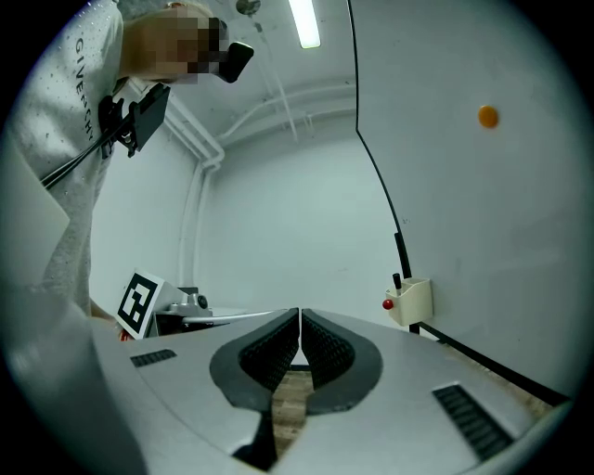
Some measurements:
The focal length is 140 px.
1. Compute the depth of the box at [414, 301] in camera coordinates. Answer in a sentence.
It's roughly 29 cm from the lens.
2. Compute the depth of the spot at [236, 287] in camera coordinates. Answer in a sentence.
It's roughly 168 cm from the lens.
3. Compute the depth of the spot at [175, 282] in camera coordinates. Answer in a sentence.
It's roughly 145 cm from the lens.
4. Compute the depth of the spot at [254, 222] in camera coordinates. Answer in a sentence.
It's roughly 181 cm from the lens.
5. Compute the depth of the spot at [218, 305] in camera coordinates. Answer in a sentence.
It's roughly 168 cm from the lens.
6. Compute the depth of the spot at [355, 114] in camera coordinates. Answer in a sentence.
It's roughly 181 cm from the lens.
